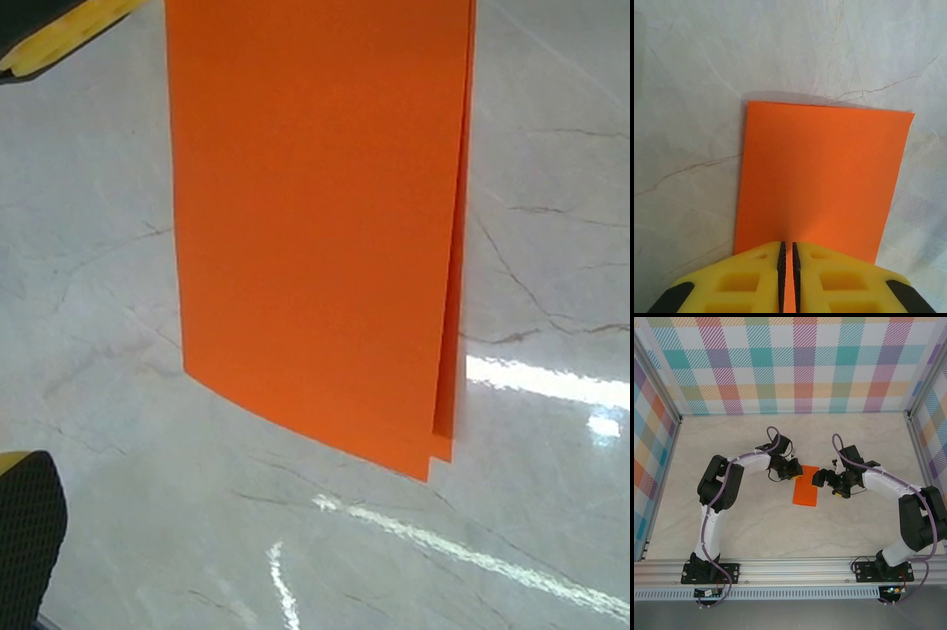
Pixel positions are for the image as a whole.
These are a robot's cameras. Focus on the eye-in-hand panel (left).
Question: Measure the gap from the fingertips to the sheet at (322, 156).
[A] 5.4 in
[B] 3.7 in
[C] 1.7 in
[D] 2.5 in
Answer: B

